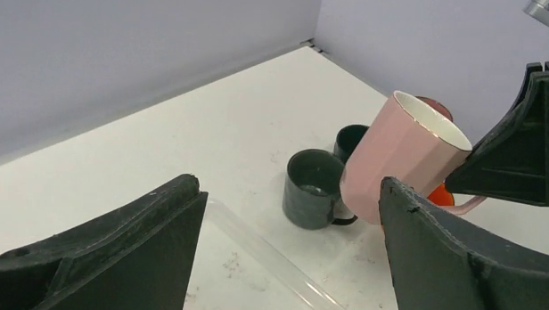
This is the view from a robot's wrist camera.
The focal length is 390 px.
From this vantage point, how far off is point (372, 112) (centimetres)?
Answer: It's about 80.5 cm away.
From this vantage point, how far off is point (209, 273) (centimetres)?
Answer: Looks like 52.0 cm.
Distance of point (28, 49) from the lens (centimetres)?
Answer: Approximately 56.5 cm.
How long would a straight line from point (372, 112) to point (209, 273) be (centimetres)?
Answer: Close to 47.6 cm.
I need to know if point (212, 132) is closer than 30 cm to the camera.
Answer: no
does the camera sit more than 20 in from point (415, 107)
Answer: no
